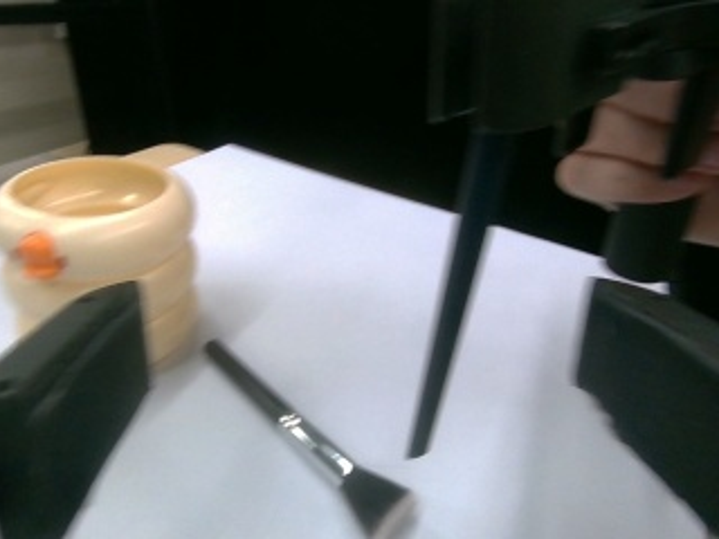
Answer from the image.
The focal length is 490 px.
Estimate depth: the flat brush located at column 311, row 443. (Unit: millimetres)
239 millimetres or so.
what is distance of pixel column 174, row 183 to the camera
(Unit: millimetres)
Somewhere near 261 millimetres.
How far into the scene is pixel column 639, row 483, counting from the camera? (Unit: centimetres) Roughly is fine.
26 centimetres.
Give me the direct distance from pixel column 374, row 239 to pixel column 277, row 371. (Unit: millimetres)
Estimated: 191 millimetres.
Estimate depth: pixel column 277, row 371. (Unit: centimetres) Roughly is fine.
Its depth is about 29 centimetres.
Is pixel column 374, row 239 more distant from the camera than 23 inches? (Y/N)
N.
